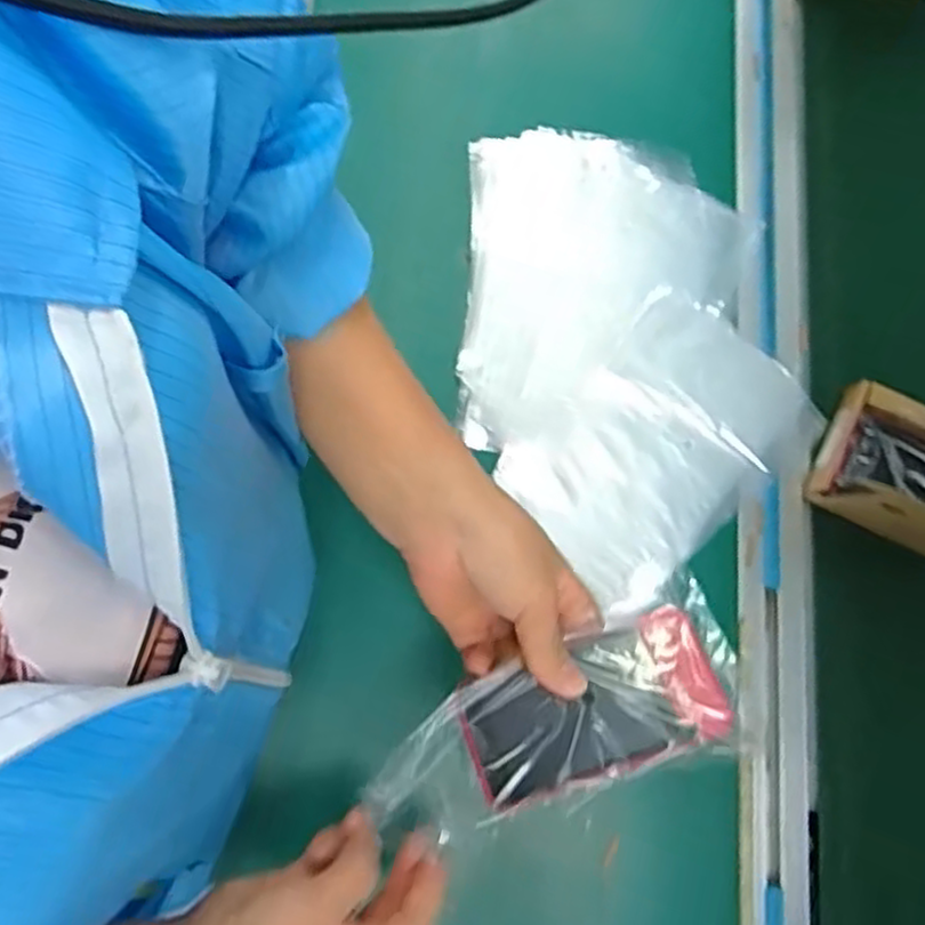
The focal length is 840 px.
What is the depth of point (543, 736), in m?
0.382
